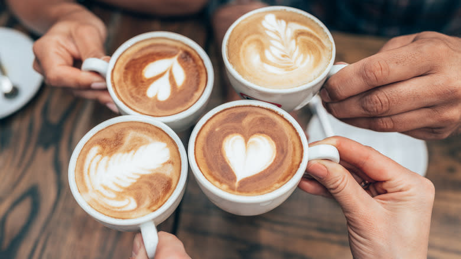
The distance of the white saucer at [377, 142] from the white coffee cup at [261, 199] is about 20.4 cm.
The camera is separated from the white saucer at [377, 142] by 46.5 cm.
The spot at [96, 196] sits 34.0 cm from the camera.
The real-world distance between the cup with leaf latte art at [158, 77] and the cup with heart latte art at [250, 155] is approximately 12.0 cm.
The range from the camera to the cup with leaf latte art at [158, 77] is 39.8 cm.
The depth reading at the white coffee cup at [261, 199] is 31.9 cm.
